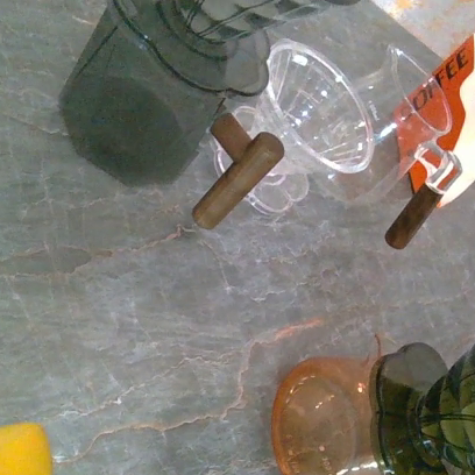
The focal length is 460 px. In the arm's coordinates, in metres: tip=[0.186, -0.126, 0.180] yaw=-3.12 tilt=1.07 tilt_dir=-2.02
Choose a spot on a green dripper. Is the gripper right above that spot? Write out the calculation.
Green dripper: at (448, 427)
Where the gripper would land: (46, 474)
Error right in the image ≈ 0.139 m
Error up in the image ≈ 0.018 m
Image right, in the arm's axes = (cos(yaw), sin(yaw)) = (cos(-3.12), sin(-3.12)) = (-1.000, -0.022)
Image up, in the arm's axes = (-sin(yaw), cos(yaw)) = (0.022, -1.000)
Move = error right × image right + error up × image up = 0.139 × (-1.000, -0.022) + 0.018 × (0.022, -1.000) = (-0.139, -0.021) m
New position = tip + move = (0.186, -0.126) + (-0.139, -0.021) = (0.047, -0.147) m
Distance to move = √((-0.139)² + (-0.021)²) = 0.141 m
Lined up (within 0.02 m)? 0.141 ≥ 0.02, so no
